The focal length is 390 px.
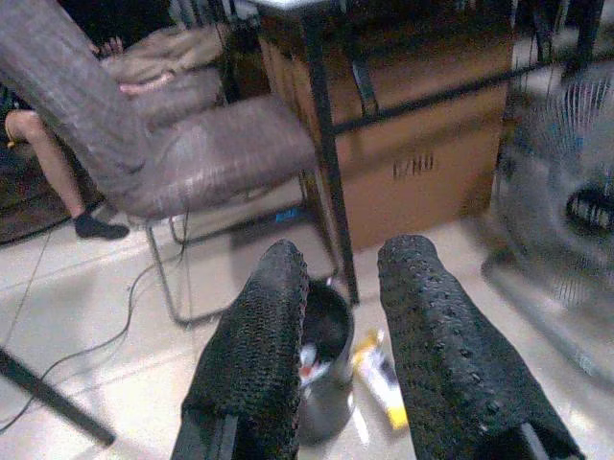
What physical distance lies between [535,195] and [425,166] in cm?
29.9

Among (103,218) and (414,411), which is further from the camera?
(103,218)

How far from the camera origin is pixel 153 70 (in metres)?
1.352

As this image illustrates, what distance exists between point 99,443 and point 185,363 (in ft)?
0.747

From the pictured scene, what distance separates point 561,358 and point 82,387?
1.078 metres

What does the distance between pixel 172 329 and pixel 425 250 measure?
41.29 inches

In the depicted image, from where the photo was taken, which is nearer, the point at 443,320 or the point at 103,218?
the point at 443,320

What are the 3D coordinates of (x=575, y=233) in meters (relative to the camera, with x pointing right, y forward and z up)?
(0.463, 0.671, -0.010)

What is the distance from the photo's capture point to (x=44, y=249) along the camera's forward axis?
1366 millimetres

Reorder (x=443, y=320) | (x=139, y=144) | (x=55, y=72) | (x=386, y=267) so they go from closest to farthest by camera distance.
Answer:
(x=443, y=320) < (x=386, y=267) < (x=55, y=72) < (x=139, y=144)

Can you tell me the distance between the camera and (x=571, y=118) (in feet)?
2.211

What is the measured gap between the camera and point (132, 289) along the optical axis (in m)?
1.154

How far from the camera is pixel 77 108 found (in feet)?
2.300

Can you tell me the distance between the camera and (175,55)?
142.3 centimetres

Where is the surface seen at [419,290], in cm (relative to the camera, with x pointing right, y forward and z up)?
(2.1, 7.2, -1.2)

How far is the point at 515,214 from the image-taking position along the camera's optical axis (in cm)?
80.3

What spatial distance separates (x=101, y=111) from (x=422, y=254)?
35.63 inches

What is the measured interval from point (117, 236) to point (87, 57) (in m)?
0.646

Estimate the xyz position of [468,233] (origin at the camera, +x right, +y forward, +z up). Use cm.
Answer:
(44.9, 109.1, -1.6)

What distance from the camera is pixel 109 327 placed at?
1.060m

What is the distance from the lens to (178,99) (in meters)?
1.191

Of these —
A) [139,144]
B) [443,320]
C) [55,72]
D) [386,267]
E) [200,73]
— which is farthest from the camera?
[200,73]

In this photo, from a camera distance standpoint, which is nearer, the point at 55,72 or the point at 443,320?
the point at 443,320
